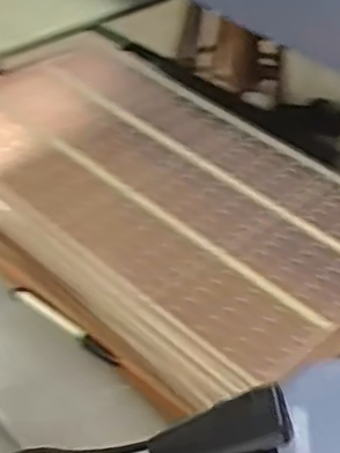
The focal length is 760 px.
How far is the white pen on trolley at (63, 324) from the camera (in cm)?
75.8
